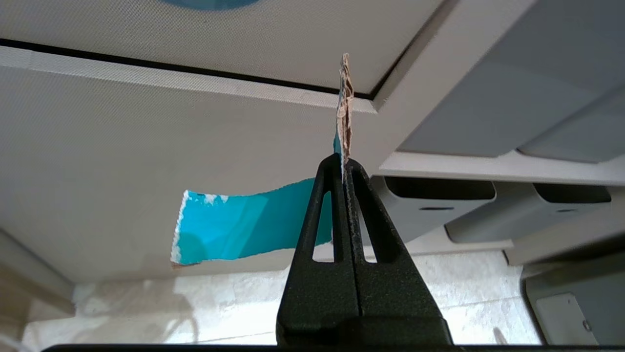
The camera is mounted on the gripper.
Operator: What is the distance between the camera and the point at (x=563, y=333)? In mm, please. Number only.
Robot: 827
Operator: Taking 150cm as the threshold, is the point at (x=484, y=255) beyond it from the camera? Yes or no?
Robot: no
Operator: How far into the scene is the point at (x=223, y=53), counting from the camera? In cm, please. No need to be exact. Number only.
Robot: 22
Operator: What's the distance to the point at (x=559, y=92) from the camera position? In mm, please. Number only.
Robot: 346
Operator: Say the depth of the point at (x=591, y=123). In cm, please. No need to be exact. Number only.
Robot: 44
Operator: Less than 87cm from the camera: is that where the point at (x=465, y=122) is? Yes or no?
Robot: yes
